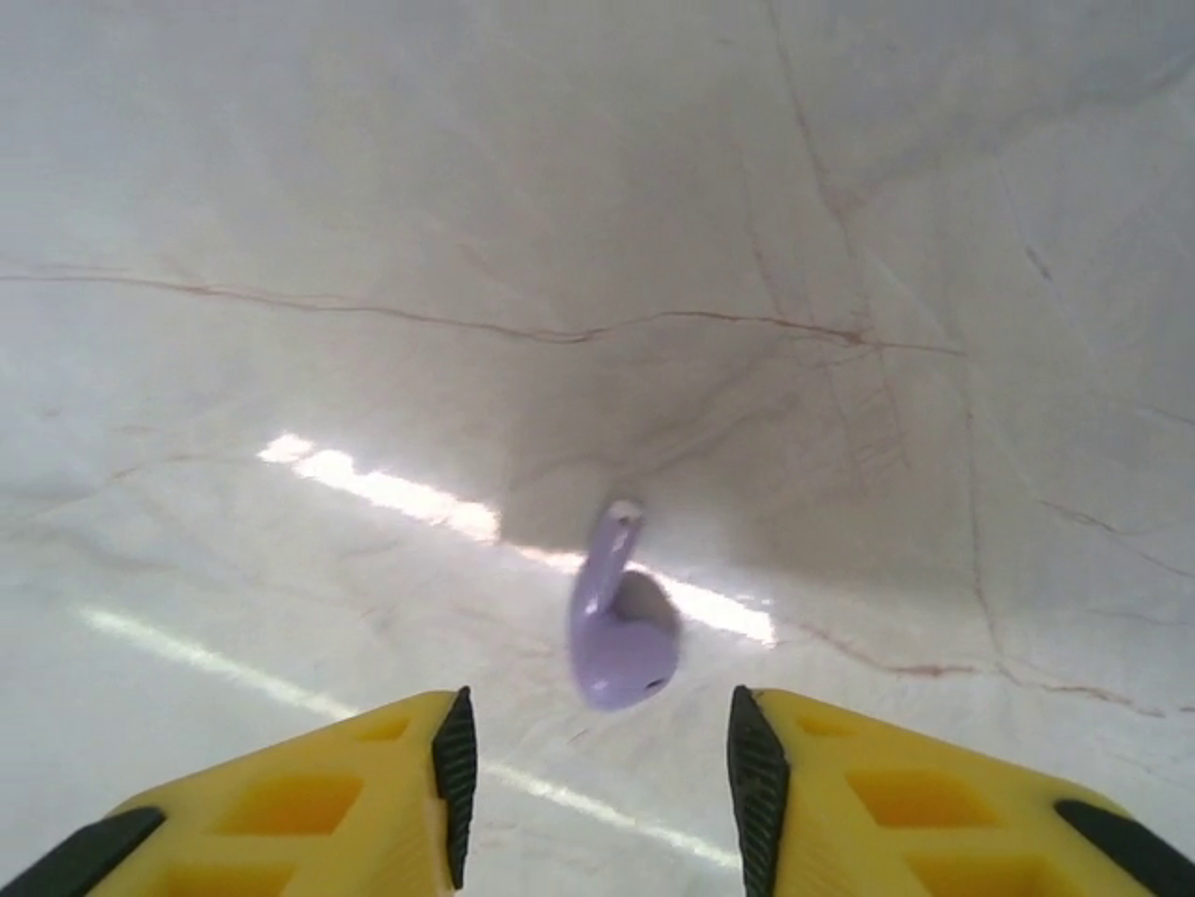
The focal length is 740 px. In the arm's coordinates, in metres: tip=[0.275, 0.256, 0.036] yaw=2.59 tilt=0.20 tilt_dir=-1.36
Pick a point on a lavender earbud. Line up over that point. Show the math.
Lavender earbud: pixel (624, 658)
Where the gripper would land: (621, 619)
Error right in the picture ≈ 0.001 m
Error up in the picture ≈ -0.007 m
Picture right, in the arm's axes = (cos(yaw), sin(yaw)) = (cos(2.59), sin(2.59)) = (-0.852, 0.524)
Picture up, in the arm's axes = (-sin(yaw), cos(yaw)) = (-0.524, -0.852)
Move = error right × picture right + error up × picture up = 0.001 × (-0.852, 0.524) + (-0.007) × (-0.524, -0.852) = (0.003, 0.006) m
New position = tip + move = (0.275, 0.256) + (0.003, 0.006) = (0.278, 0.262) m
Length of the move = √(0.003² + 0.006²) = 0.007 m
Lined up already (within 0.02 m)? 0.007 < 0.02, so yes
